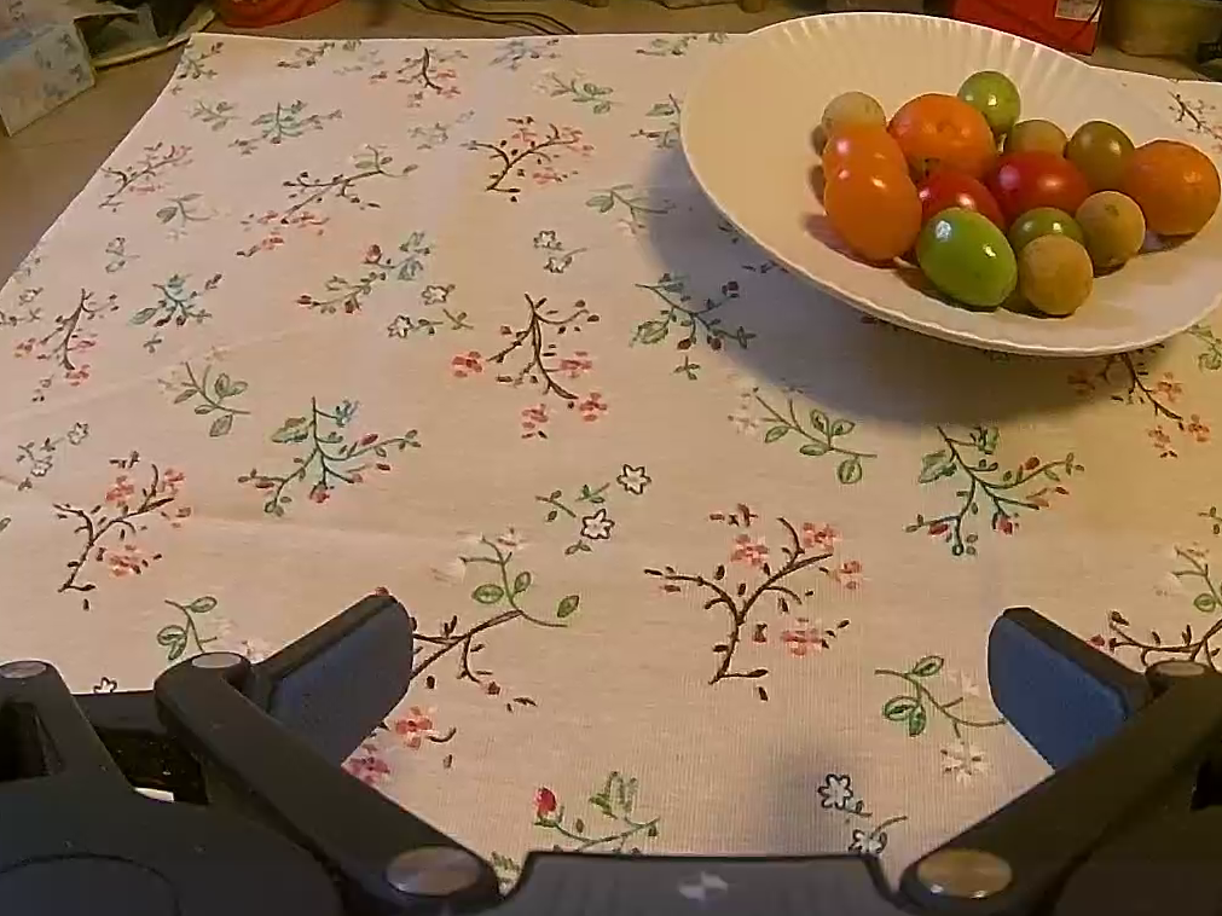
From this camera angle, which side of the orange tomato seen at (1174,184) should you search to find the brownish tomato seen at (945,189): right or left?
left

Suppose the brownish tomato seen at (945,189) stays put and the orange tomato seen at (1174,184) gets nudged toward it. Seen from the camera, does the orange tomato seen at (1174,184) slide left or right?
left

